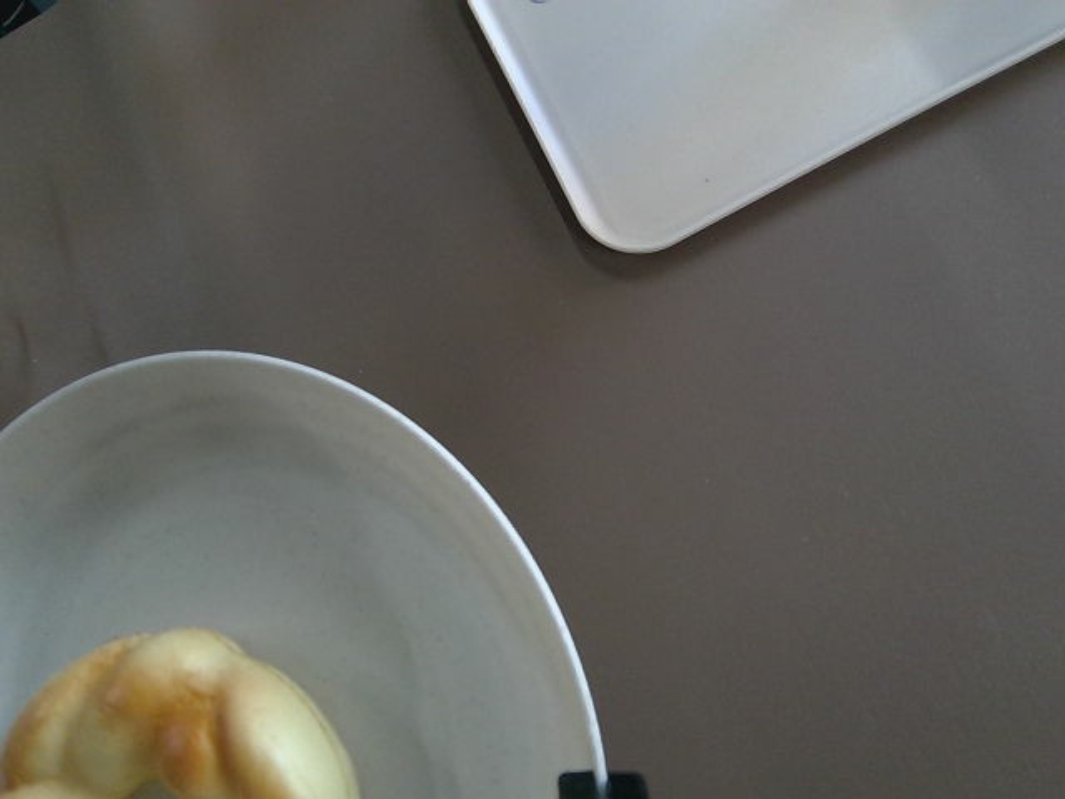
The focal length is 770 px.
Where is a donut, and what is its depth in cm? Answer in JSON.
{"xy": [175, 708], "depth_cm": 17.0}
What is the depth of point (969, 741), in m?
0.311
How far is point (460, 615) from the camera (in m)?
0.181
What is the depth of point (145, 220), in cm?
45.2
